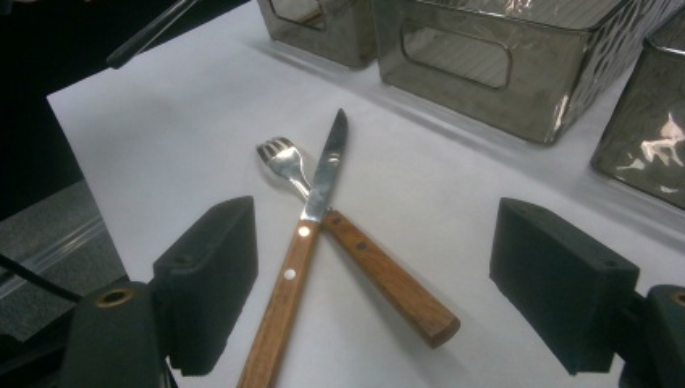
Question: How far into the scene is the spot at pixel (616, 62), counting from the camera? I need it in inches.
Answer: 8.8

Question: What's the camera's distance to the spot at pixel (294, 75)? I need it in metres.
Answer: 0.341

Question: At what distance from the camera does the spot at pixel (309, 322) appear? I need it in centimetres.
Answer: 17.8

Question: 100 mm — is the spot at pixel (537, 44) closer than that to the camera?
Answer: no

